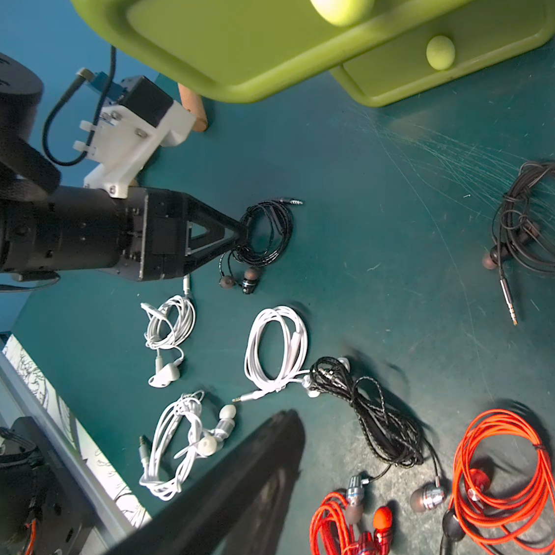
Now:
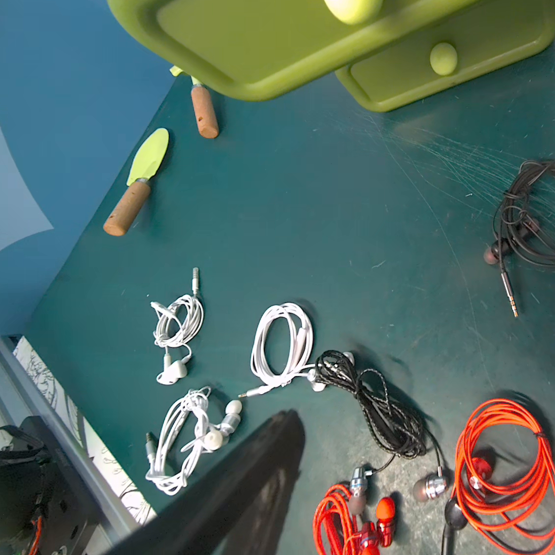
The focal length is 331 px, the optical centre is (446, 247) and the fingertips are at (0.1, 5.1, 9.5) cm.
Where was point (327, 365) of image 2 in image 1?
[322, 372]
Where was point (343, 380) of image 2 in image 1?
[338, 388]
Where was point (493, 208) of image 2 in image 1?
[492, 211]
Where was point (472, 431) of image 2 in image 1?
[470, 442]
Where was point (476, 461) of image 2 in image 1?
[474, 473]
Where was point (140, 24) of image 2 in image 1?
[108, 24]
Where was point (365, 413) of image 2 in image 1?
[361, 422]
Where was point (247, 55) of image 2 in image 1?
[231, 56]
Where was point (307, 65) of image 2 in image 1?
[295, 66]
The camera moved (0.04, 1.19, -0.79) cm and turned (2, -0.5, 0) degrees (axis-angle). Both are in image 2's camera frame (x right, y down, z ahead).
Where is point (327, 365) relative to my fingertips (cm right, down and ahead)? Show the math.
Same point in image 1: (322, 372)
Lens distortion: small
With the camera's turn undone = (322, 372) rotated by (-2, 0.5, 0) degrees = (324, 385)
Disparity in y = 385 - 365 = 20 px
Pixels from centre = 385 - 247 = 138 px
Depth = (focal length · move down - pixels from centre · move ahead) / disparity = (331 · 1.19 - 138 · (-0.79)) / 20 = (393.89 - (-109.02)) / 20 = 502.91 / 20 = 25.1 cm
Right of the camera ≈ -9.1 cm
Down from the camera ≈ 8.3 cm
From the fingertips = (right, down, depth) - fingertips = (-9.1, 8.3, 25.1) - (0.1, 5.1, 9.5) = (-9.2, 3.2, 15.6) cm
If I closed now, would that point be between the fingertips? no
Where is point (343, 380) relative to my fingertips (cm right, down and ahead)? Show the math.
Same point in image 1: (338, 388)
Lens distortion: small
With the camera's turn undone = (338, 388) rotated by (-2, 0.5, 0) degrees = (340, 401)
Disparity in y = 401 - 380 = 21 px
Pixels from centre = 401 - 247 = 154 px
Depth = (focal length · move down - pixels from centre · move ahead) / disparity = (331 · 1.19 - 154 · (-0.79)) / 21 = (393.89 - (-121.66)) / 21 = 515.55 / 21 = 24.5 cm
Right of the camera ≈ -7.7 cm
Down from the camera ≈ 9.3 cm
From the fingertips = (right, down, depth) - fingertips = (-7.7, 9.3, 24.5) - (0.1, 5.1, 9.5) = (-7.8, 4.2, 15.0) cm
If I closed now, would that point be between the fingertips? no
